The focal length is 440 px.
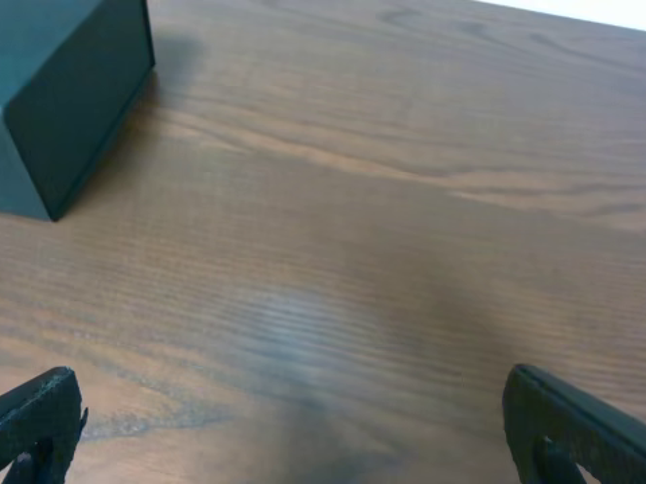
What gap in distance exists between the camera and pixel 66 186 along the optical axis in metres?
0.254

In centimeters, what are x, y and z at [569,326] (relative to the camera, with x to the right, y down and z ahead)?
(14.1, 4.8, 26.3)

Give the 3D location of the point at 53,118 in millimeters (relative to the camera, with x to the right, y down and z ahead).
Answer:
(-148, -68, 226)

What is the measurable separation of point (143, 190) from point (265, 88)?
14.7cm

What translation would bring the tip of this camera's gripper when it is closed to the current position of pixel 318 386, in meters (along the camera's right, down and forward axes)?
(0.006, 0.037, 0.121)

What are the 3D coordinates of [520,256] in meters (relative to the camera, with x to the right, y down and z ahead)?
(0.125, 0.009, 0.291)

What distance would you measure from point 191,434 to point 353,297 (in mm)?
111

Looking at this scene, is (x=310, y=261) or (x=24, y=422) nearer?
(x=24, y=422)

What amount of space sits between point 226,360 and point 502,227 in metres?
0.202

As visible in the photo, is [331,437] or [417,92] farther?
[417,92]

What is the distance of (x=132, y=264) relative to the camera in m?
0.241

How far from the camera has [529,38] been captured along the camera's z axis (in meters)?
0.493

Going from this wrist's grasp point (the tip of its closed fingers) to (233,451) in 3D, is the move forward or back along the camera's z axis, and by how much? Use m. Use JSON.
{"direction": "forward", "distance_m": 0.097}

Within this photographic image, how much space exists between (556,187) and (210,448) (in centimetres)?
29.9

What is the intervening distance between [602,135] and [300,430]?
1.185ft

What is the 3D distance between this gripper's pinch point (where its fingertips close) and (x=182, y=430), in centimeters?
12.3

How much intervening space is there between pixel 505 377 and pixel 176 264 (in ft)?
0.617

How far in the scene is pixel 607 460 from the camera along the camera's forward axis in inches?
2.58

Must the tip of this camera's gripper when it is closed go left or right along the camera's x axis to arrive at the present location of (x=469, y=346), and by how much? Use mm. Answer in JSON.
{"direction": "right", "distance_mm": 87}

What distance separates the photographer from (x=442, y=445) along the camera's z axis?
0.687 feet

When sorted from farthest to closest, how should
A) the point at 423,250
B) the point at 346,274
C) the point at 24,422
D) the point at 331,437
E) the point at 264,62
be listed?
1. the point at 264,62
2. the point at 423,250
3. the point at 346,274
4. the point at 331,437
5. the point at 24,422

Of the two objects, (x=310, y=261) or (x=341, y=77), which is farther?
(x=341, y=77)

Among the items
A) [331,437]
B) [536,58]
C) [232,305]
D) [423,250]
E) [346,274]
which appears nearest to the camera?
[331,437]

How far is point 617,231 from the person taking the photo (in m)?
0.319

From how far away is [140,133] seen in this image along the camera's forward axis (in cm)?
30.6

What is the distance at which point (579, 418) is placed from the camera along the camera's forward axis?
0.073 meters

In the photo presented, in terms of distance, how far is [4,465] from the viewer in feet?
0.233
